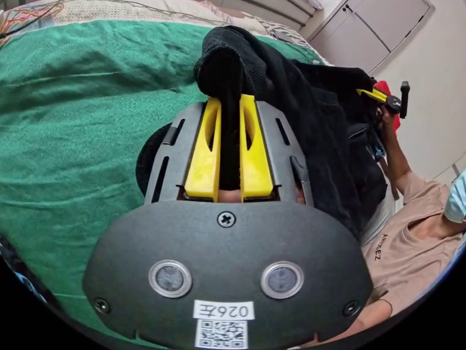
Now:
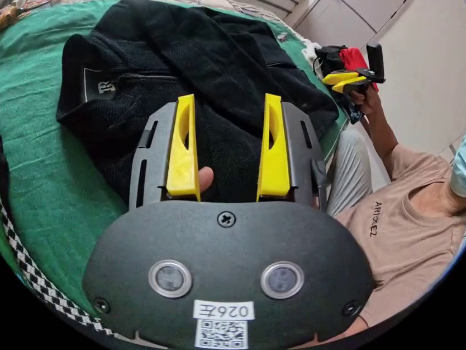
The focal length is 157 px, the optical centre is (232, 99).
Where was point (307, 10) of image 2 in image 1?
[321, 24]
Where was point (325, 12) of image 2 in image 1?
[340, 27]
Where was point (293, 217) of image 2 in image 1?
on the gripper
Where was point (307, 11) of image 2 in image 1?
[321, 25]
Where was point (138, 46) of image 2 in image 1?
hidden
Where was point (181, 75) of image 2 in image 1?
hidden
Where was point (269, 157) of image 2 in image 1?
moved
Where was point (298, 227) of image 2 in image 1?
on the gripper
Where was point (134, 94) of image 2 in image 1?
hidden
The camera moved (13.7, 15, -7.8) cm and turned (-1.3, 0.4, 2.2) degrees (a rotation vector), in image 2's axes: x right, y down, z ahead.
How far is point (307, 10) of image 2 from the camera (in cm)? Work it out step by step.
Match in image 1: (321, 24)
Lens distortion: too large to triangulate
Estimated depth ≈ 213.4 cm
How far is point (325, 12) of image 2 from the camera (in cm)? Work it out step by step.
Match in image 1: (340, 27)
Lens distortion: too large to triangulate
Estimated depth ≈ 193.6 cm
